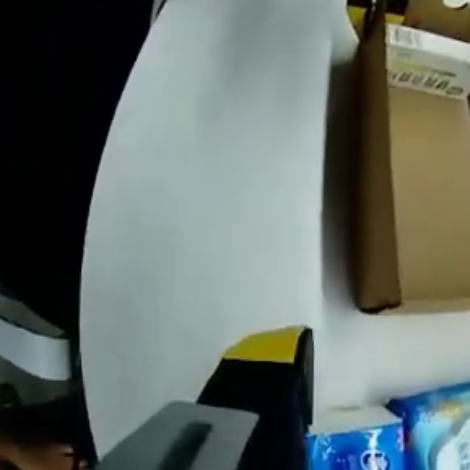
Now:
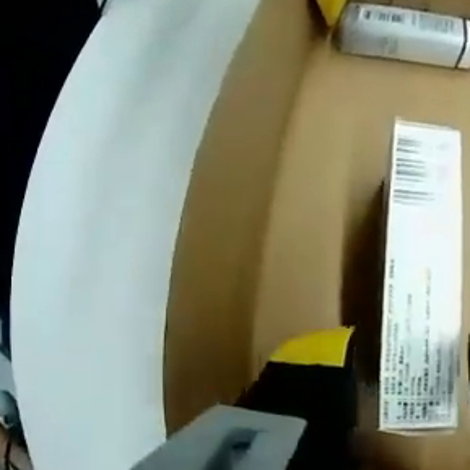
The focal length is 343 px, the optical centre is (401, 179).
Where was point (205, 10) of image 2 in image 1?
[275, 15]
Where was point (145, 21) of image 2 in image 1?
[221, 14]
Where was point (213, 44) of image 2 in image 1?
[291, 42]
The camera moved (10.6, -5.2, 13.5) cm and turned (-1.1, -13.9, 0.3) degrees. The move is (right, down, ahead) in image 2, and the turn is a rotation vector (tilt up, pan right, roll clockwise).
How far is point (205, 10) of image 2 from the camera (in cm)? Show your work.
Match in image 1: (275, 15)
Lens distortion: too large to triangulate
Depth by eye ≈ 22.8 cm
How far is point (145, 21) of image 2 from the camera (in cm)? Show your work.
Match in image 1: (221, 14)
Lens distortion: too large to triangulate
Depth by eye ≈ 21.9 cm
